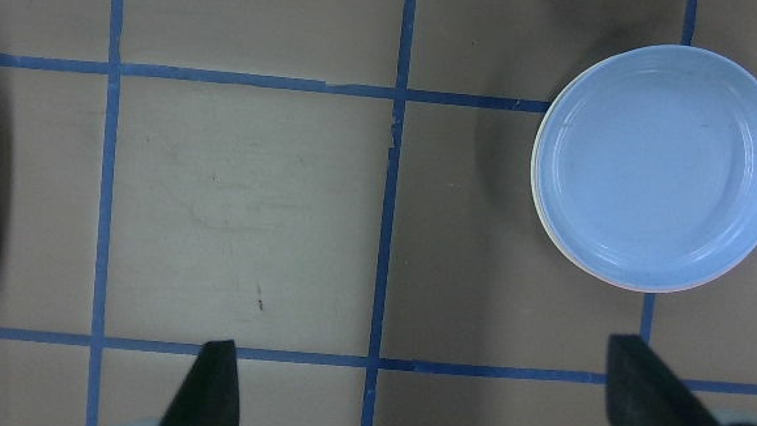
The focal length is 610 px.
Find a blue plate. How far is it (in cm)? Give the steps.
Location: (659, 165)
Endpoints: (658, 46), (658, 290)
Size in the image = 290 - 46 = 244 px
True size: about 20.3 cm
Depth = focal length * true size / size in the image = 610 * 20.3 / 244 = 50.8 cm
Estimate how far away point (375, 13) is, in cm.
51.1
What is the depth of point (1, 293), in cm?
52.1
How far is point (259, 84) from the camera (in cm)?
51.2
